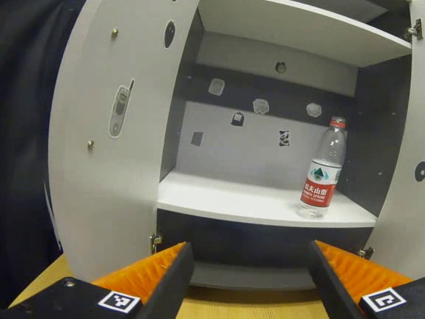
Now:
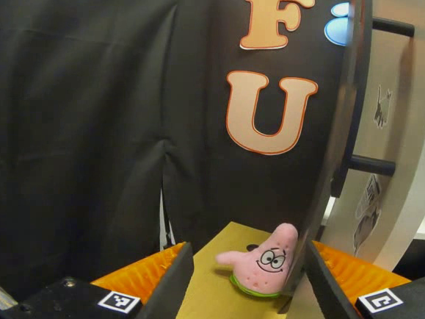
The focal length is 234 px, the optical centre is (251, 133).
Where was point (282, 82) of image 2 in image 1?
hidden
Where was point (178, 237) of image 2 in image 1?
hidden
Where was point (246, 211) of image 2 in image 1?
hidden
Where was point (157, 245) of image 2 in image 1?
[54, 241]
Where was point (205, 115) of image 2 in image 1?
hidden
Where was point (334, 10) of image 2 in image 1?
hidden
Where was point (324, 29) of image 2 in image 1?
hidden
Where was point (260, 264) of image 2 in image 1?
hidden
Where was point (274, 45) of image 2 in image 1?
hidden
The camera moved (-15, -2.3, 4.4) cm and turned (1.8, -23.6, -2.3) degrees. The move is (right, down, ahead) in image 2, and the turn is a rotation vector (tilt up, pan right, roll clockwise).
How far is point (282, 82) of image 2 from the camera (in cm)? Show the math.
Match in image 1: hidden, so can't triangulate
Depth by eye ≈ 77.1 cm
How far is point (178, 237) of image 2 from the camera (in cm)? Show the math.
Match in image 1: hidden, so can't triangulate
Depth by eye ≈ 86.0 cm
